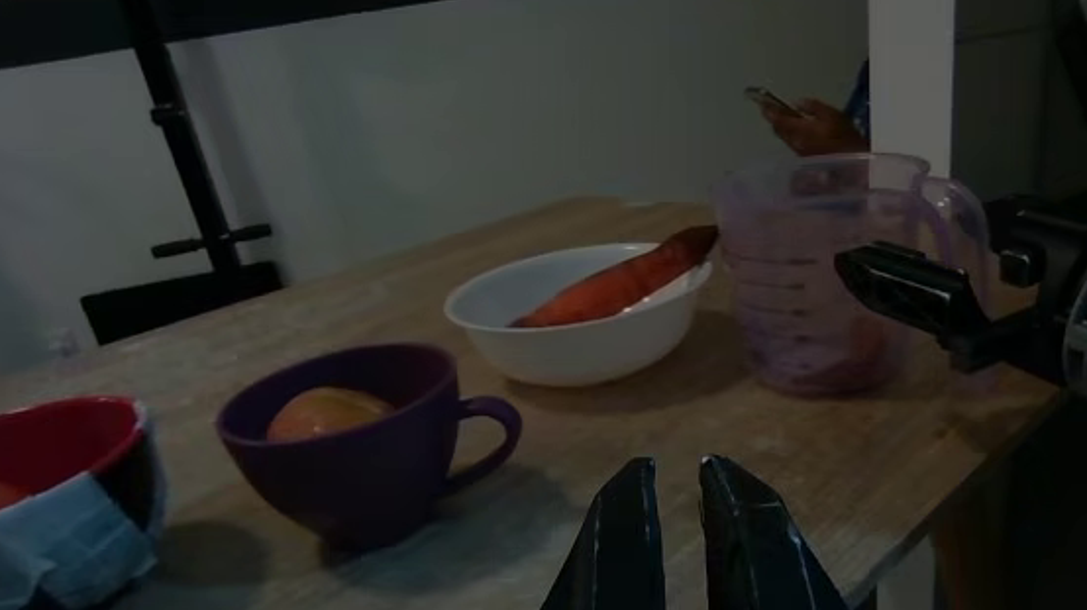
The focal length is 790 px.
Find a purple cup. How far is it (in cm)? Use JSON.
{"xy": [363, 487], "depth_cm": 30.6}
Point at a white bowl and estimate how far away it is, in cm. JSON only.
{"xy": [607, 350], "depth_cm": 42.3}
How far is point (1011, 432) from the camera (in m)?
0.350
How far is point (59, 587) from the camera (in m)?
0.282
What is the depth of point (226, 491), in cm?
39.9
